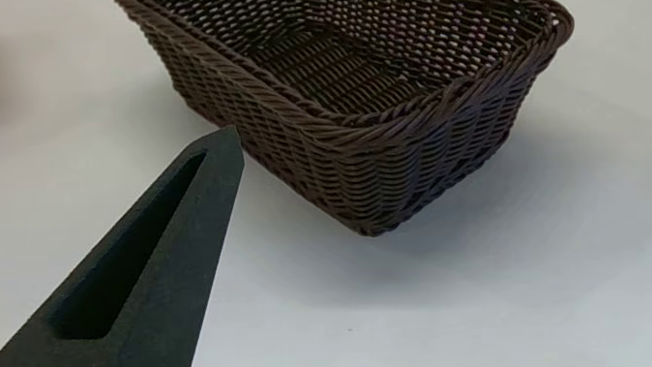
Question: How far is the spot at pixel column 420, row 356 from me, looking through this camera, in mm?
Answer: 316

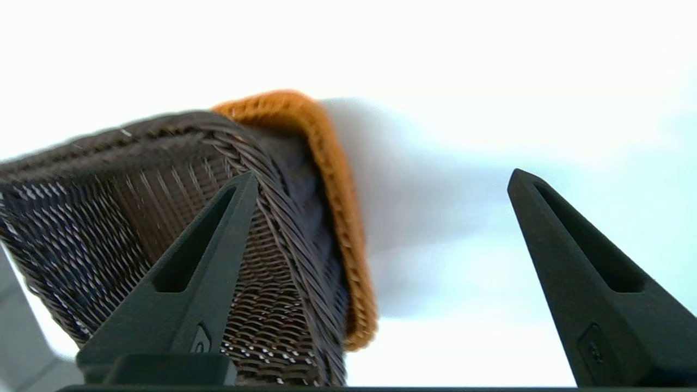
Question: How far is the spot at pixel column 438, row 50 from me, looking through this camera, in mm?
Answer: 315

